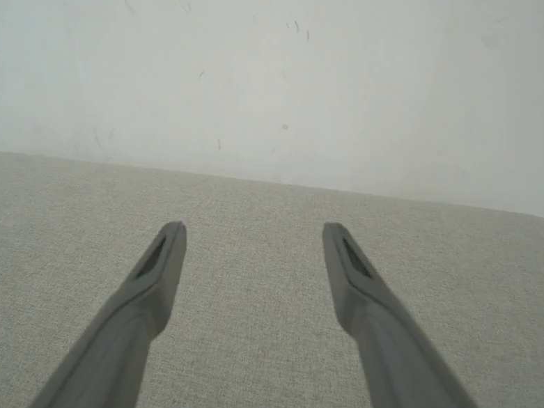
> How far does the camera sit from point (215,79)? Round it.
59 centimetres
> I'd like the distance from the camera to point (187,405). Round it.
23 centimetres
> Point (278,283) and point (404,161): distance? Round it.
40 centimetres
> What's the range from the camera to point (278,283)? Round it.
32 centimetres
